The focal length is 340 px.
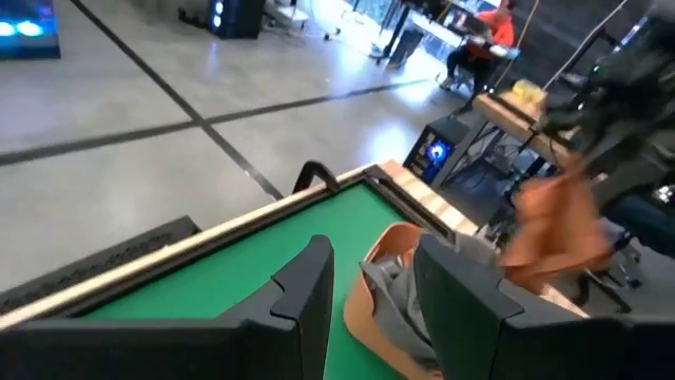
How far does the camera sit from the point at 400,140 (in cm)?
317.1

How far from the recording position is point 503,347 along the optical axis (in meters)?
0.056

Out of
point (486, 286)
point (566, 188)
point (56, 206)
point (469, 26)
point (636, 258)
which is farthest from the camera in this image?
point (469, 26)

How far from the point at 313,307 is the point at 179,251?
20.26 inches

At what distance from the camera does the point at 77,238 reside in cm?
134.2

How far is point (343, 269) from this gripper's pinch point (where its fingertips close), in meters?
0.544

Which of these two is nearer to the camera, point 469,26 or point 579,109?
point 579,109

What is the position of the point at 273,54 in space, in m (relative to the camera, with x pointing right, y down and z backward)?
(-0.711, -1.479, -3.606)

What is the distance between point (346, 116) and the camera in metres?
3.127

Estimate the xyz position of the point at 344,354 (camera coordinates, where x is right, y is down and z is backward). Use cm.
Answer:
(0.5, 23.9, -50.7)

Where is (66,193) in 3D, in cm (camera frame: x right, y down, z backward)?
(-119.7, -0.2, -147.6)

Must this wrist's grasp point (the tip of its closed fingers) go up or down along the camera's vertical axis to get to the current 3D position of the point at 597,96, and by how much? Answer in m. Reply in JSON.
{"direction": "up", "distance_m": 0.138}

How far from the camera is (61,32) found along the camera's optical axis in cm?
243.4

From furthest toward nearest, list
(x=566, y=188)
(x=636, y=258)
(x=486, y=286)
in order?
(x=636, y=258) → (x=566, y=188) → (x=486, y=286)

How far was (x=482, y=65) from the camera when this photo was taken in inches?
181.66

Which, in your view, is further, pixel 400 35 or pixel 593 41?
pixel 400 35

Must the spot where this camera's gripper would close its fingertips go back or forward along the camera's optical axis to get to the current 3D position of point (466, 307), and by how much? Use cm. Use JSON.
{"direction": "back", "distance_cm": 4.1}

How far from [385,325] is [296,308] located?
42.8 cm

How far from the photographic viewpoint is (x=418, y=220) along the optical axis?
0.839 meters

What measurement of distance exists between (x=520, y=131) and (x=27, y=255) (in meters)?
2.407

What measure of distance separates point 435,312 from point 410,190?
885 mm

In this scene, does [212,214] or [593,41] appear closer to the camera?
[212,214]

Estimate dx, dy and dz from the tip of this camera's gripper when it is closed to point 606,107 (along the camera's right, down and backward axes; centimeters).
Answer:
(30.9, -12.3, -29.5)

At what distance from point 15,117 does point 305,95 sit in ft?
6.608

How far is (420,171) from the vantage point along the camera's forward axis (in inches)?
109.91

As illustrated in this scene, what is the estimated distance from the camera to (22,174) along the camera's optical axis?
147.2 cm

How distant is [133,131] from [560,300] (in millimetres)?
2133
